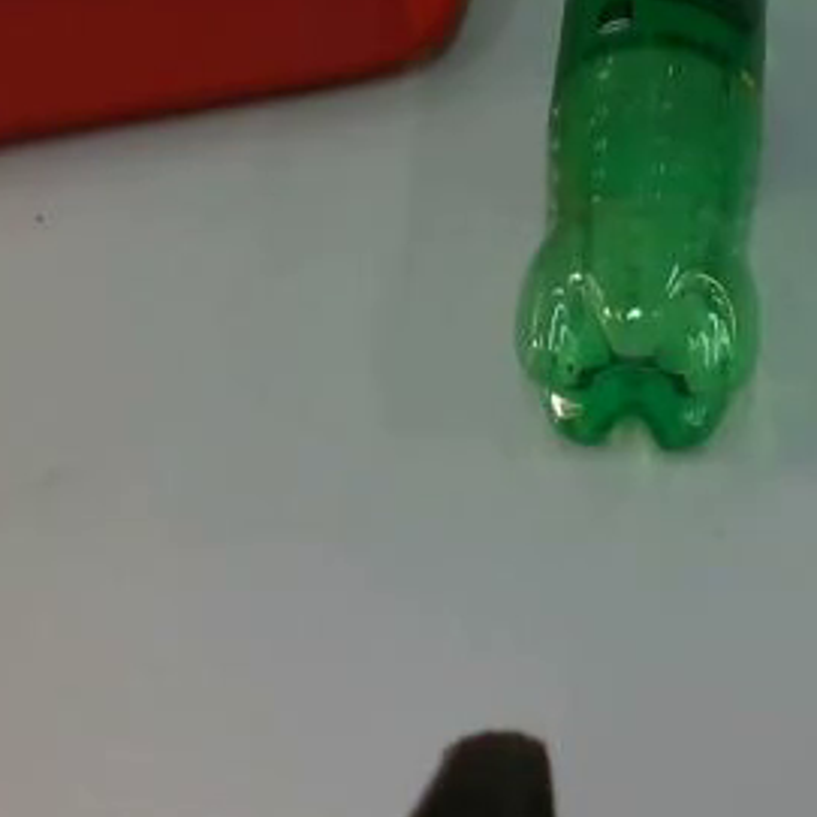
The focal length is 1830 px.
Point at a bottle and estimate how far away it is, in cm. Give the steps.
Position in the image: (640, 293)
Edge pixels: (554, 107), (757, 136)
Apparent span = sqrt((757 - 554)^2 + (136 - 107)^2) = 205 px
Real span ≈ 5.6 cm
Depth = focal length * real span / apparent span = 1830 * 5.6 / 205 = 50.0 cm
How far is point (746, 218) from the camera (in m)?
0.501
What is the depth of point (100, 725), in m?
0.442
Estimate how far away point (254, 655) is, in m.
0.452
